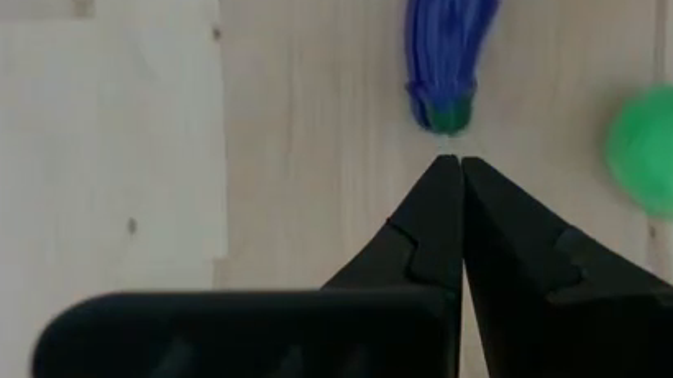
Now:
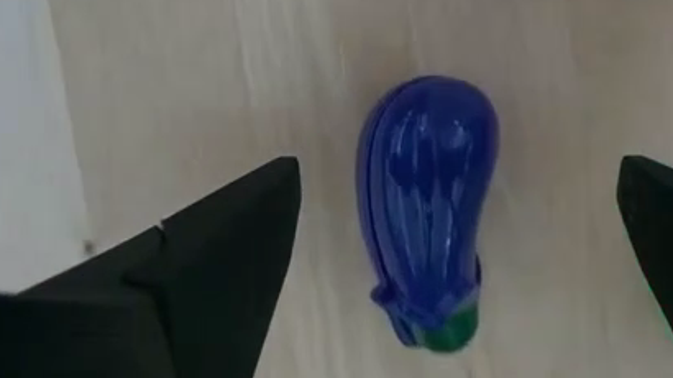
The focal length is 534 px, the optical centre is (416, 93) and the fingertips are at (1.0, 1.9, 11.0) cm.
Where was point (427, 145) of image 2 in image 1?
out of view
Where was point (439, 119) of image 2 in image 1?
out of view
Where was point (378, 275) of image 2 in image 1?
[411, 75]
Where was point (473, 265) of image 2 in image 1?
[473, 78]
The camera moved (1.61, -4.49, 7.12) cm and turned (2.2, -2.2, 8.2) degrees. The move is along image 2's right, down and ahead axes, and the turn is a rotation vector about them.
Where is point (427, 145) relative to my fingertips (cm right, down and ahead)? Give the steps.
Same point in image 1: out of view, so can't triangulate
Estimated depth ≈ 13.4 cm
Right of the camera = (x - centre x) * depth / focal length = (427 - 416) * 13.4 / 534 = 0.3 cm
Down from the camera = (y - centre y) * depth / focal length = (145 - 93) * 13.4 / 534 = 1.3 cm
From the fingertips = (right, down, depth) - fingertips = (0.3, 1.3, 13.4) - (1.0, 1.9, 11.0) = (-0.7, -0.6, 2.4) cm
Would closing now pinch that exact spot? no
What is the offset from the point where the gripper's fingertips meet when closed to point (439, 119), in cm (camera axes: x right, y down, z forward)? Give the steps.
Same point in image 1: out of view, so can't triangulate
Estimated depth ≈ 13.4 cm
Right of the camera = (x - centre x) * depth / focal length = (439 - 416) * 13.4 / 534 = 0.6 cm
Down from the camera = (y - centre y) * depth / focal length = (119 - 93) * 13.4 / 534 = 0.7 cm
From the fingertips = (right, down, depth) - fingertips = (0.6, 0.7, 13.4) - (1.0, 1.9, 11.0) = (-0.4, -1.2, 2.4) cm
Would closing now pinch that exact spot? no
